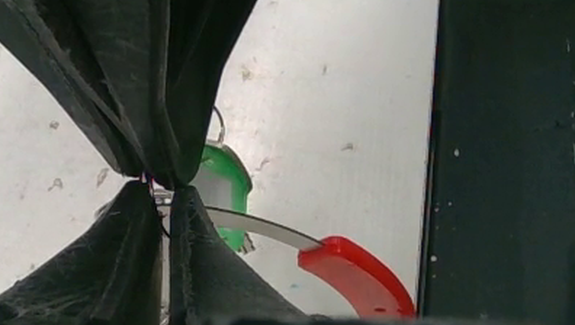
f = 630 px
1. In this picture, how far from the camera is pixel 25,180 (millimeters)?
310 mm
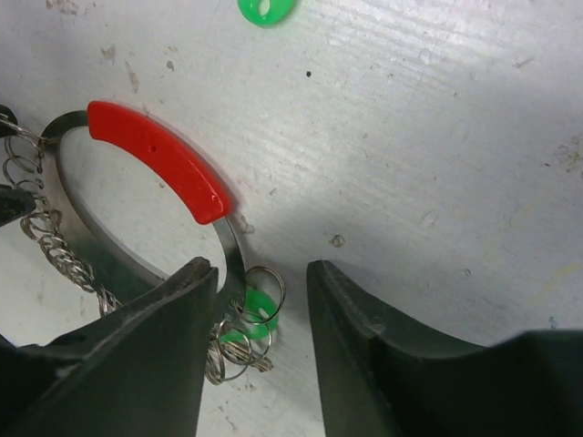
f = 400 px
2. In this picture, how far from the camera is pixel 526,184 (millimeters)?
119 mm
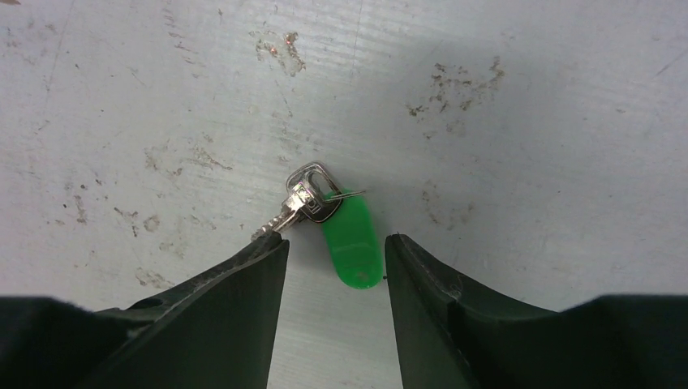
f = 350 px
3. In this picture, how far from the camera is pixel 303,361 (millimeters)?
187 mm
